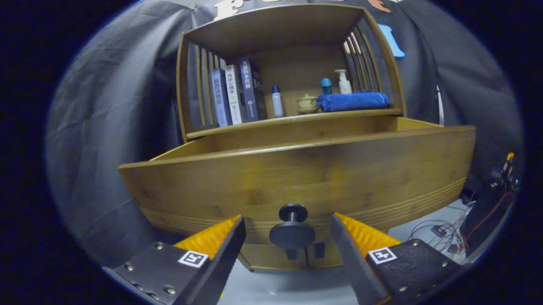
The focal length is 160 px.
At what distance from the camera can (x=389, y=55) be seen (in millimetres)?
246

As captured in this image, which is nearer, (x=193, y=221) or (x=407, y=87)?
(x=193, y=221)

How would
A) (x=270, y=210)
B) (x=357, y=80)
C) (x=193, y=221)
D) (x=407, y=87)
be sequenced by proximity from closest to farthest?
(x=270, y=210), (x=193, y=221), (x=357, y=80), (x=407, y=87)

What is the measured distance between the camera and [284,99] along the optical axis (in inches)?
26.68

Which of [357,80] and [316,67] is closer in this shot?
[357,80]

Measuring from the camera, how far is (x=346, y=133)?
40.1cm

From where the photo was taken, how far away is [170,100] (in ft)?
2.34

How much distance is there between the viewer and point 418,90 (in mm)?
585

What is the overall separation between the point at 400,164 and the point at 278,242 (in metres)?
0.14

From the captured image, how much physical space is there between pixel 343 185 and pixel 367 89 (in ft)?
1.69

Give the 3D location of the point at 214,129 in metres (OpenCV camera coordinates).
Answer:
(-0.143, -0.065, 0.384)

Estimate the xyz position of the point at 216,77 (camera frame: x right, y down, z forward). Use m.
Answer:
(-0.210, -0.318, 0.522)

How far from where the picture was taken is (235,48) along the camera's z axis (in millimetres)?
554

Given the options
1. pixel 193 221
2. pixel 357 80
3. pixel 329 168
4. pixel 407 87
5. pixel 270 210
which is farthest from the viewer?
pixel 407 87

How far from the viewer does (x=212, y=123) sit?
0.54 metres

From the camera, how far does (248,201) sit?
0.15 meters

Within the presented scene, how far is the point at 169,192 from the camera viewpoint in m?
0.17

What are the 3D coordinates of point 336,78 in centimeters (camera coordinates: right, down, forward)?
(27.6, -37.9, 61.3)

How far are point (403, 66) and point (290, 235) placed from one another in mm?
1072

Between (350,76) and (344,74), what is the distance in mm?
63

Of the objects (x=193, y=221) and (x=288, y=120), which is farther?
(x=288, y=120)

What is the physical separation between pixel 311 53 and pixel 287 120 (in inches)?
20.80

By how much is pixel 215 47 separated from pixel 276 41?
0.26m
